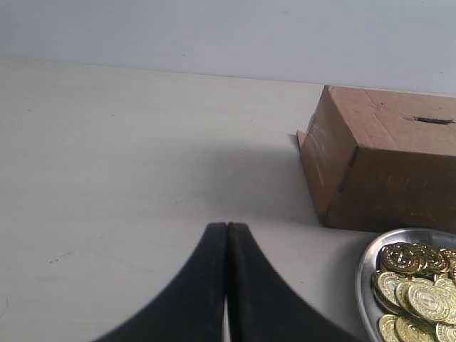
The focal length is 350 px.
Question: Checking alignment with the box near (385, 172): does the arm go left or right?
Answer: Right

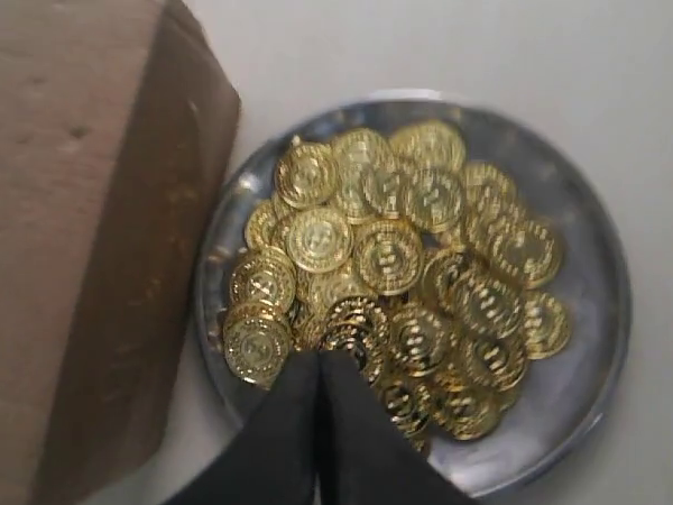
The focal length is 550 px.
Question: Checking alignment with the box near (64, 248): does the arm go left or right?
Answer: Left

